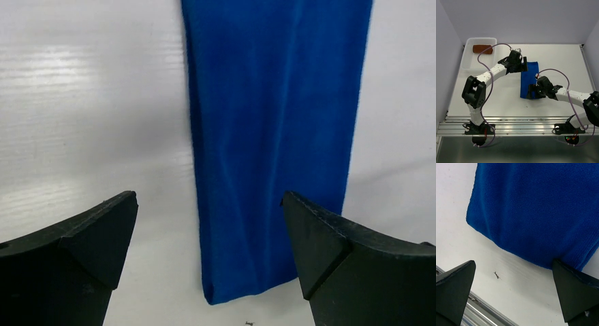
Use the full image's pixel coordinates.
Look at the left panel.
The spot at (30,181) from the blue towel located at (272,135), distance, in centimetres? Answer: 18 cm
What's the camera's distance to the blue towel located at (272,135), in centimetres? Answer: 22 cm
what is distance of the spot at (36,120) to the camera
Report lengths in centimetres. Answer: 17 cm
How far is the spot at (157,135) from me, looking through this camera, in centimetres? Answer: 20 cm
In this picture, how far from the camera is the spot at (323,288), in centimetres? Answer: 9 cm
